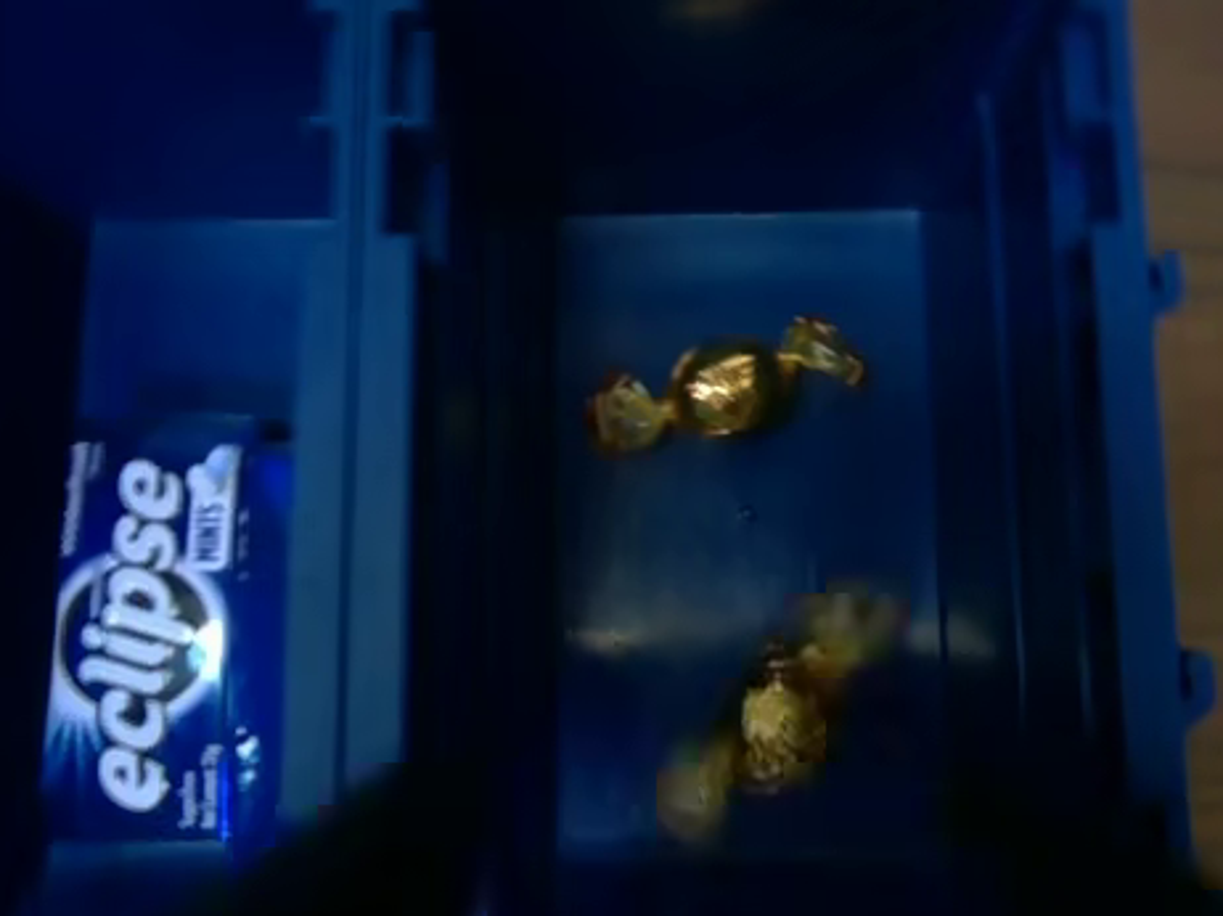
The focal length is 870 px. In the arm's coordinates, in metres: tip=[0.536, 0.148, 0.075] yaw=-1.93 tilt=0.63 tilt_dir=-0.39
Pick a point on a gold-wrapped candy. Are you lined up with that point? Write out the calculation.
Gold-wrapped candy: at (731, 374)
Spot straight below the gripper: (730, 684)
Gap right in the image ≈ -0.001 m
Gap up in the image ≈ 0.063 m
Image right, in the arm's axes = (cos(yaw), sin(yaw)) = (cos(-1.93), sin(-1.93)) = (-0.352, -0.936)
Image up, in the arm's axes = (-sin(yaw), cos(yaw)) = (0.936, -0.352)
Move = gap right × image right + gap up × image up = -0.001 × (-0.352, -0.936) + 0.063 × (0.936, -0.352) = (0.059, -0.021) m
Target = tip + move = (0.536, 0.148) + (0.059, -0.021) = (0.595, 0.127) m
Distance to move = √(0.059² + (-0.021)²) = 0.063 m
Lined up (within 0.02 m)? 0.063 ≥ 0.02, so no
